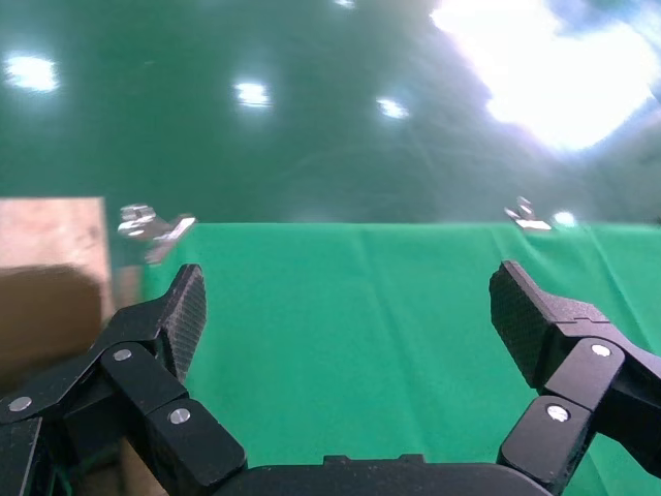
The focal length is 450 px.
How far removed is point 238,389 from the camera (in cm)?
44.8

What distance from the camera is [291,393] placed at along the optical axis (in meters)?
0.473

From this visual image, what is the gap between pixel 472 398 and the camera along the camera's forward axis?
55.8 centimetres

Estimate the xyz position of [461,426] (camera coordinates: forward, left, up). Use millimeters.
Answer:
(538, -156, -214)

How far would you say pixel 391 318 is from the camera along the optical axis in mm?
565

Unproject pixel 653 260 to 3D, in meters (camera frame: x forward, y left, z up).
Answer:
(0.858, -0.610, -0.025)

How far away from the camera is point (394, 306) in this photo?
0.571m

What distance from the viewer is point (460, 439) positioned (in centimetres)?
52.9

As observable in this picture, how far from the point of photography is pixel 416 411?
20.85 inches

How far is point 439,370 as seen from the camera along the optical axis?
22.00 inches

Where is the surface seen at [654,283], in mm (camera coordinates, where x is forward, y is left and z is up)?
(827, -591, -65)

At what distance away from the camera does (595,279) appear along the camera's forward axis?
760 millimetres
